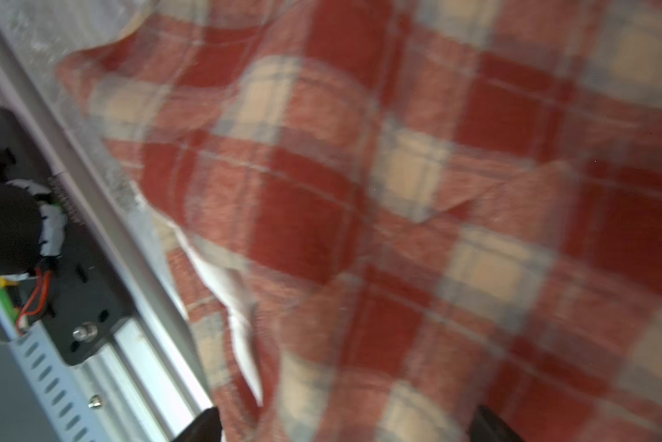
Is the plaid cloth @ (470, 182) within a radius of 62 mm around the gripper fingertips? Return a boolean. False
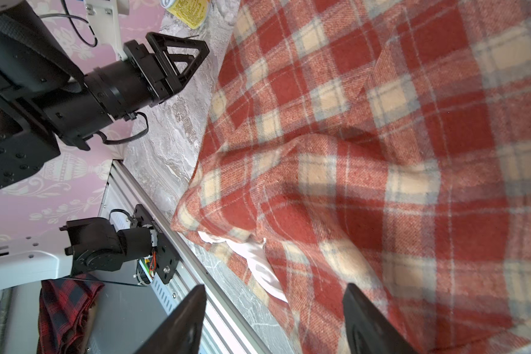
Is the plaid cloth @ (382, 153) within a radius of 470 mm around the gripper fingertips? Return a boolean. True
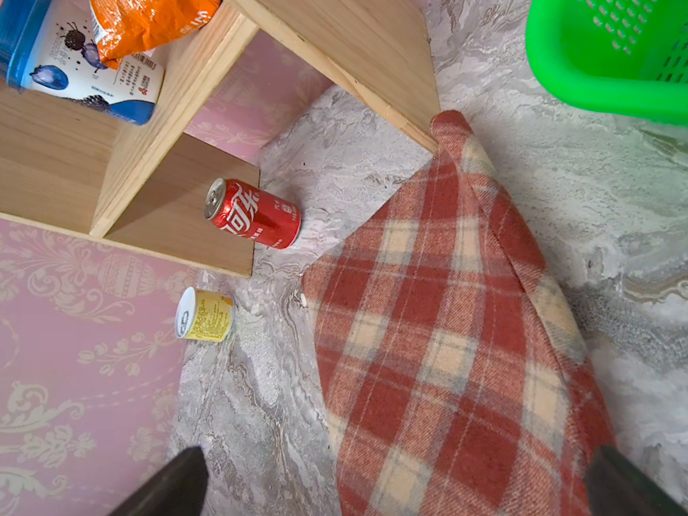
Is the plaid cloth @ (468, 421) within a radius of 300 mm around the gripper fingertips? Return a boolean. True
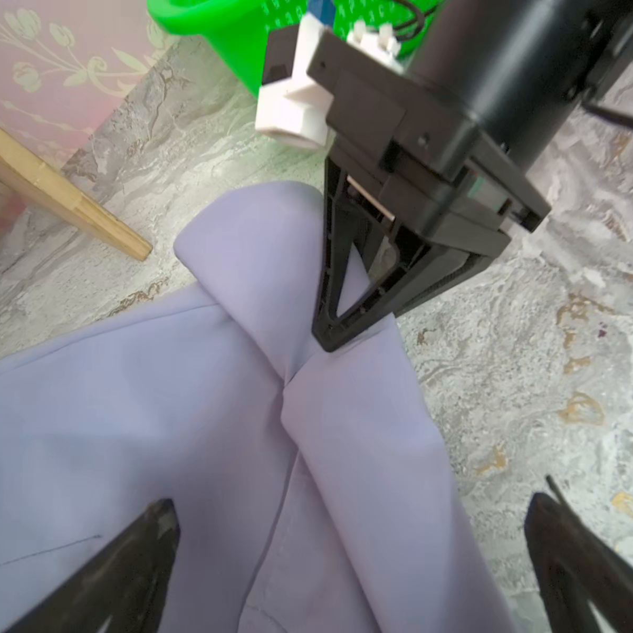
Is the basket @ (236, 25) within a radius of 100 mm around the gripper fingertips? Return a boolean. False
